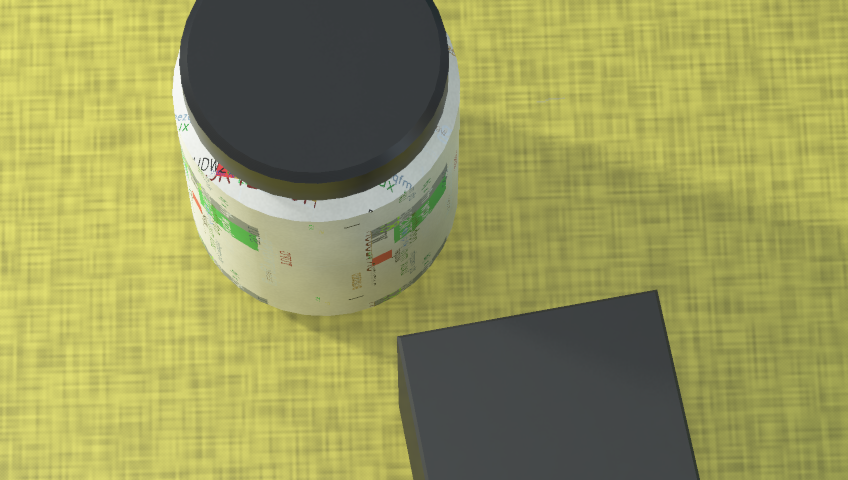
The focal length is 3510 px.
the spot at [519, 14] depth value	93.3cm.
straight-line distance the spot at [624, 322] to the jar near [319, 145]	8.7cm.
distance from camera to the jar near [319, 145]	81.9cm.
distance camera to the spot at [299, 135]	82.0cm.
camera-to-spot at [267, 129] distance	82.0cm.
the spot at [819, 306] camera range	90.5cm.
